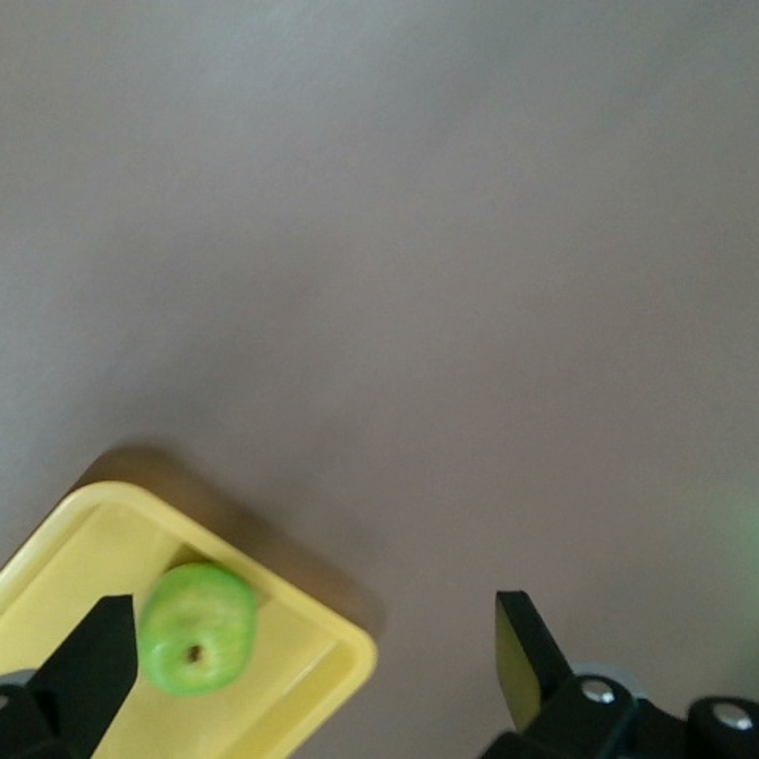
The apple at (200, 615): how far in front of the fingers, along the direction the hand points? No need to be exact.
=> 20 cm
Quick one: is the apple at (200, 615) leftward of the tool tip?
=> yes
